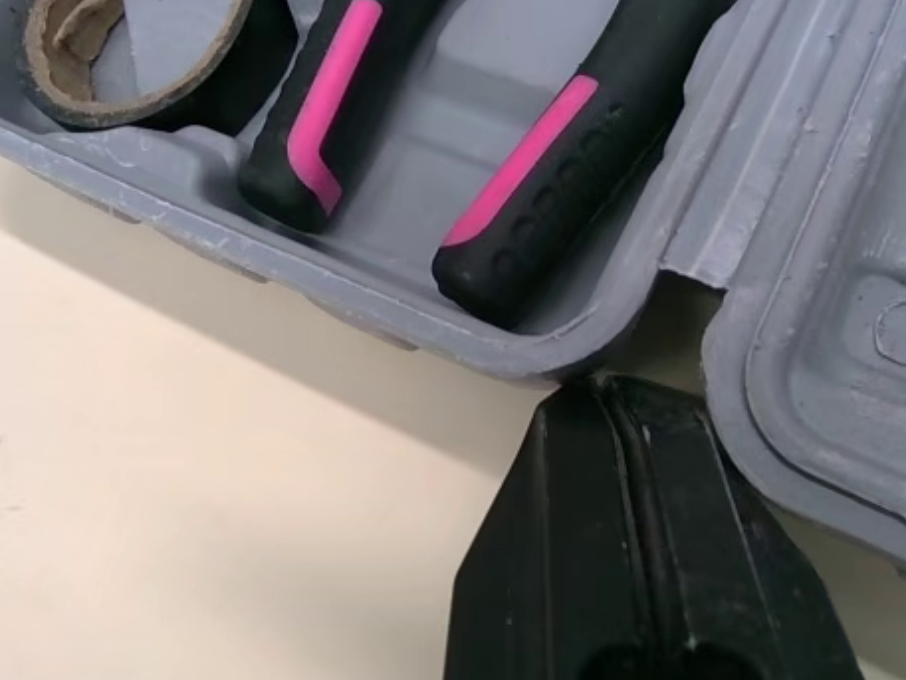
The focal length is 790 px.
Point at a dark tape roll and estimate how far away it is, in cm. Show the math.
Location: (78, 4)
Endpoints: (27, 12), (293, 18)
Apparent size = √((293 - 27)² + (18 - 12)²) = 266 px
Actual size ≈ 4.2 cm
Depth = focal length · actual size / apparent size = 790 · 4.2 / 266 = 12.5 cm
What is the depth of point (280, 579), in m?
0.104
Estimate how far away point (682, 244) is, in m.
0.080
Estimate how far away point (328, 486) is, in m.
0.107
